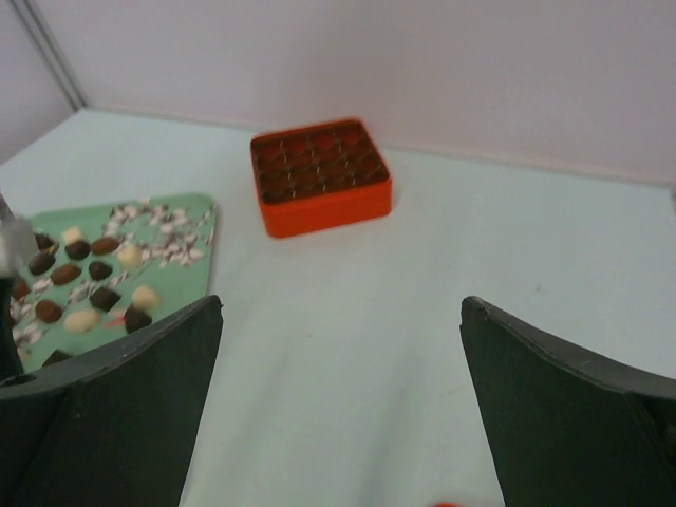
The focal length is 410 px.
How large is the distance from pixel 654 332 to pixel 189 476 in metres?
0.490

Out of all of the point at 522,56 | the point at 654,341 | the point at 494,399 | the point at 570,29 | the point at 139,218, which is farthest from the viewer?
the point at 139,218

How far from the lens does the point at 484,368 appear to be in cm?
12.4

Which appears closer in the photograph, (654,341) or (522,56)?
(654,341)

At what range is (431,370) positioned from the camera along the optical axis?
426mm

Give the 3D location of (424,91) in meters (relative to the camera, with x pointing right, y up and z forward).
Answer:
(0.124, 0.250, 0.625)

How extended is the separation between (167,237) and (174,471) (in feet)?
1.711

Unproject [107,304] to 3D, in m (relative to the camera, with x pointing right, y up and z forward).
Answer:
(-0.286, -0.059, 0.499)

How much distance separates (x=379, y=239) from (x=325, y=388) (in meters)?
0.217

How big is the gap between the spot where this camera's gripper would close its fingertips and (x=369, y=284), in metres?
0.358

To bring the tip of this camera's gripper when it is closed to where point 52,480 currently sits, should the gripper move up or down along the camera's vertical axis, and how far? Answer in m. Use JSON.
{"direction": "down", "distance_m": 0.020}

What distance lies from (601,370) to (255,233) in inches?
20.89

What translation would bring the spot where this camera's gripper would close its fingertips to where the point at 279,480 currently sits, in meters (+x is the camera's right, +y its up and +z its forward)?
(-0.055, -0.184, 0.217)

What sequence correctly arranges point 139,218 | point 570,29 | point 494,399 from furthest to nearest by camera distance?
point 139,218 > point 570,29 > point 494,399

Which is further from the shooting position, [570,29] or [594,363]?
[570,29]

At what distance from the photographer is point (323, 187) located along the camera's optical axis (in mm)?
560

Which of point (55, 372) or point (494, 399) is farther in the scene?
point (494, 399)

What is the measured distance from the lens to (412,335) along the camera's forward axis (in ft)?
1.492

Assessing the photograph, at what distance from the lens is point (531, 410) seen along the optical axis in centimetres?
9.3

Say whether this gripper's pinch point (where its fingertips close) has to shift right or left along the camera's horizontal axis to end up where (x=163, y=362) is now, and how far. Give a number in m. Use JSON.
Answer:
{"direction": "left", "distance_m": 0.043}

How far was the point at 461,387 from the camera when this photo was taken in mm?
412

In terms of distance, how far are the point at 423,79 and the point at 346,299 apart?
35.5 centimetres

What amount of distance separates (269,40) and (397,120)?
0.240m

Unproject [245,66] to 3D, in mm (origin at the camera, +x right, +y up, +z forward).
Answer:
(-166, 324, 700)

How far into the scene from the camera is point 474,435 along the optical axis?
37.9 centimetres

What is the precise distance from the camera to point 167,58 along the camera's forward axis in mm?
744

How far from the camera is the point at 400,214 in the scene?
585 millimetres
